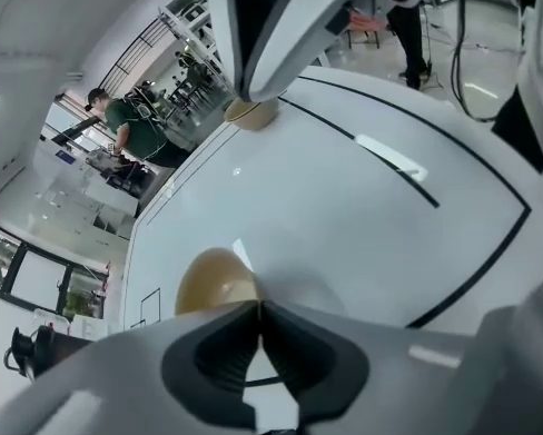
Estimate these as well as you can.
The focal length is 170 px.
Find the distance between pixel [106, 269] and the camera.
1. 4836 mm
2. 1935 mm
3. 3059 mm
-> 2
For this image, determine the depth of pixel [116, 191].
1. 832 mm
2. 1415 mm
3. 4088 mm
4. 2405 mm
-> 4
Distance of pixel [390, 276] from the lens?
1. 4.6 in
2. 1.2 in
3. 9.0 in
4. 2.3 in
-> 1
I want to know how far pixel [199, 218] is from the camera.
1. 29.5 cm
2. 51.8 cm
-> 1
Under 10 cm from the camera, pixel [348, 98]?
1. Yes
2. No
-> 2
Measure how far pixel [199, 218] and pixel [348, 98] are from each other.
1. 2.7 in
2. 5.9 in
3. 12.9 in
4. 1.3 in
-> 3
